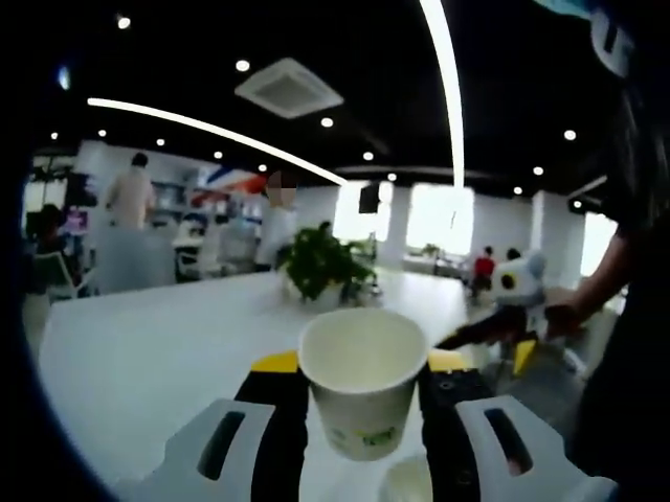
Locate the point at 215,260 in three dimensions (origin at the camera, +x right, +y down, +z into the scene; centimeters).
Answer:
(-151.7, 3.8, 201.8)

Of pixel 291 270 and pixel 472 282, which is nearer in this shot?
pixel 291 270

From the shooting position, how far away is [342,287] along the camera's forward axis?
872mm

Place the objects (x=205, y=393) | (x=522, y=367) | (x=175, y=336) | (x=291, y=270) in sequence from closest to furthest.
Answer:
(x=522, y=367) → (x=205, y=393) → (x=175, y=336) → (x=291, y=270)

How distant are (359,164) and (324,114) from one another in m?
2.092

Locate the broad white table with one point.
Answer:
[157, 346]

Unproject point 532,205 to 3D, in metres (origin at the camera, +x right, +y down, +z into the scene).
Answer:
(4.158, -1.238, 4.017)

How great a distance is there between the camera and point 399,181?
5488 millimetres

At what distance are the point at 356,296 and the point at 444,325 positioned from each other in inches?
14.47

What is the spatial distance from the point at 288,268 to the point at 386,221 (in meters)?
4.960

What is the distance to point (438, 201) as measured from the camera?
16.710ft

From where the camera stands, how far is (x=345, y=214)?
591.0cm

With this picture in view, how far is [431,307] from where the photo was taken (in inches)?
40.18

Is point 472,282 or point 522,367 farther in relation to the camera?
point 472,282

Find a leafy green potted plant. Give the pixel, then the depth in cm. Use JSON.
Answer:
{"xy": [325, 266], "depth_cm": 76.4}

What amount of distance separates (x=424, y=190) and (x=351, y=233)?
2.196 meters

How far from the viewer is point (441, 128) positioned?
2.927 meters

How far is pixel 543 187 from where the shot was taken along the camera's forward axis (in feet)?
11.141

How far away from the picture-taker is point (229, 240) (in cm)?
224.4

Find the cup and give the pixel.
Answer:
[362, 383]
